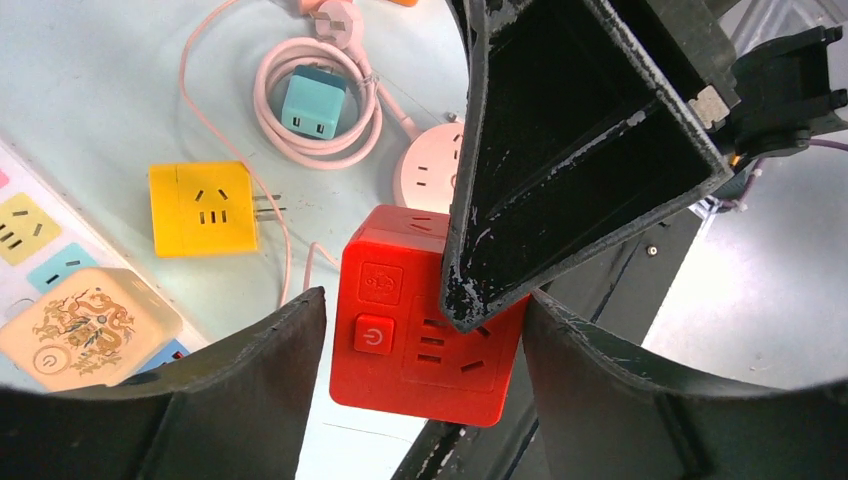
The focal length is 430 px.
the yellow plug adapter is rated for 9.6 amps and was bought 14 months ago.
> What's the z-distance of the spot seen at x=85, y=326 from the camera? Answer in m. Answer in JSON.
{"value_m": 0.221}
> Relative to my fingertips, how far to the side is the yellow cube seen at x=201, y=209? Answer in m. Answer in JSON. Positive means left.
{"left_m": 0.139}
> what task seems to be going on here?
handling plug adapters and power strips
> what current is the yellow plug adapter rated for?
9.6 amps
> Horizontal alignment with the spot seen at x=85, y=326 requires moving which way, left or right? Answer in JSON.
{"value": "left"}
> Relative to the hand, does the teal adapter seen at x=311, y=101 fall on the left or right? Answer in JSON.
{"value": "left"}
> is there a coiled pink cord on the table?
yes, a pink cord is coiled up on the table.
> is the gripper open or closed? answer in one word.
open
